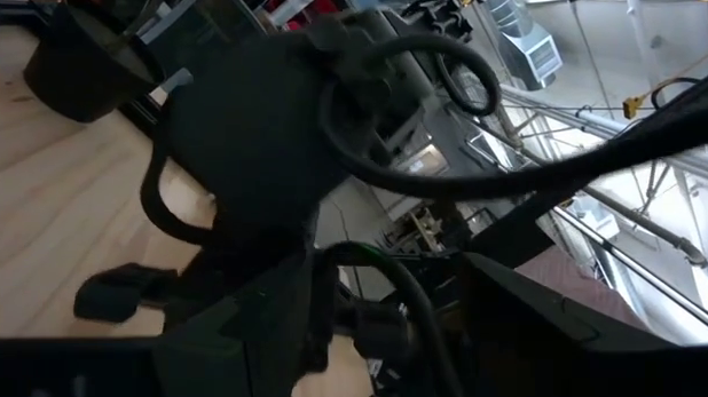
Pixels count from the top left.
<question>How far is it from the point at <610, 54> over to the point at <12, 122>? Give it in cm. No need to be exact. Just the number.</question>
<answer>387</answer>
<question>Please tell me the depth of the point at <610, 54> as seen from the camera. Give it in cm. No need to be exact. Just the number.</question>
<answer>309</answer>
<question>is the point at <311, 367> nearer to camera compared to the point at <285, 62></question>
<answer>No.</answer>
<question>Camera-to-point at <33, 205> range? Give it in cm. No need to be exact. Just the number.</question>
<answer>31</answer>
